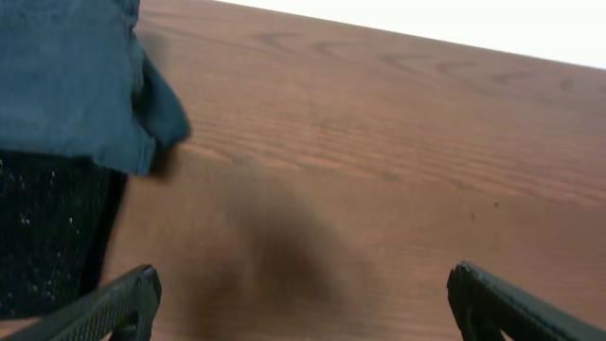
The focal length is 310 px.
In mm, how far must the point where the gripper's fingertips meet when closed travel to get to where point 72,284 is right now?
175

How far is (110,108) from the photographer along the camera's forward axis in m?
0.205

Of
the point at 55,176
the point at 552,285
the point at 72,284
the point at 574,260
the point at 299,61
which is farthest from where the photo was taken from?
the point at 299,61

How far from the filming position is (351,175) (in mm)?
328

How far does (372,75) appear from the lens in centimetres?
45.6

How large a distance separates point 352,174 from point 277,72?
0.617 feet

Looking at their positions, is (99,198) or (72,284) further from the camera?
(99,198)

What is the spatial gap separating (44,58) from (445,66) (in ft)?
1.707

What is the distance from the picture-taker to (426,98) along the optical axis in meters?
0.442

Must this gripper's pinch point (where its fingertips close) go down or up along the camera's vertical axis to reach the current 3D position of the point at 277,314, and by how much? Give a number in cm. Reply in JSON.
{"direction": "down", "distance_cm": 7.4}

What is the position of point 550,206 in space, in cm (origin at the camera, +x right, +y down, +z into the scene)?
(28.1, 4.1, 34.9)

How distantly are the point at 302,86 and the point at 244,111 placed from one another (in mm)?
93

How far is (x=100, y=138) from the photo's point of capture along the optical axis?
0.663 ft

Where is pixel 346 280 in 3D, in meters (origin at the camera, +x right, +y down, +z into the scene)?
(0.034, 0.091, 0.256)

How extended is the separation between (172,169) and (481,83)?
1.577 feet

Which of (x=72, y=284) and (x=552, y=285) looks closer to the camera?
(x=72, y=284)

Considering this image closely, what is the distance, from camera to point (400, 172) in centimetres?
34.2

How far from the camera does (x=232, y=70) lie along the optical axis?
407 mm

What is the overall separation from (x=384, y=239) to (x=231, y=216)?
14.3 centimetres

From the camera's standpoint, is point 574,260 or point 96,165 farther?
point 574,260

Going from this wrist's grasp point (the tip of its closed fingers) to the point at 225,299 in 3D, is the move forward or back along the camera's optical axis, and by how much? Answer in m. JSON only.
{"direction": "forward", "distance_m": 0.136}

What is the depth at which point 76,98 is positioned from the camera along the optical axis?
19.9 centimetres

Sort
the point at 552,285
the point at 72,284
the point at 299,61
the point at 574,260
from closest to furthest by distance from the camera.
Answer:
1. the point at 72,284
2. the point at 552,285
3. the point at 574,260
4. the point at 299,61

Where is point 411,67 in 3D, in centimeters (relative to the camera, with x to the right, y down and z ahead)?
(16.9, -16.5, 48.9)

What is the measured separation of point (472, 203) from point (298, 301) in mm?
219

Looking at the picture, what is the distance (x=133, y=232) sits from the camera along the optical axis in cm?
25.0

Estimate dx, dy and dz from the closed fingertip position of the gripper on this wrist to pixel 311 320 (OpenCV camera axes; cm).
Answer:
(0.5, 8.0, 13.7)
